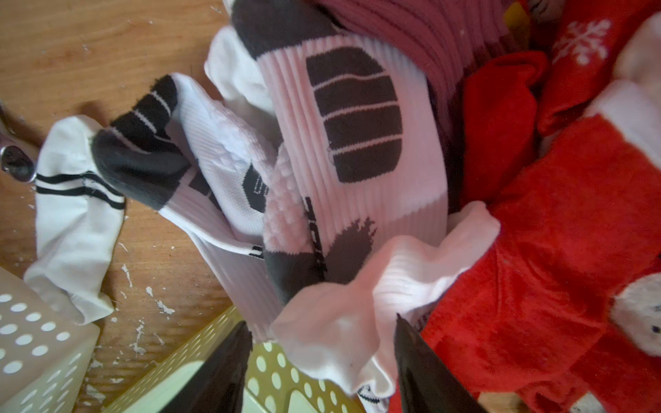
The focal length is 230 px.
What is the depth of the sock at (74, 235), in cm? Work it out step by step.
Real span ≈ 16.8 cm
Edges: (65, 316), (88, 117)
Apparent span = √((88 - 65)² + (316 - 117)²) = 200 px
Depth = focal length × real span / apparent span = 230 × 16.8 / 200 = 19.3 cm
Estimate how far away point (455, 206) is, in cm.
14.9
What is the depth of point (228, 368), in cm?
7.4
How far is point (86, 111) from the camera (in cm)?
19.0
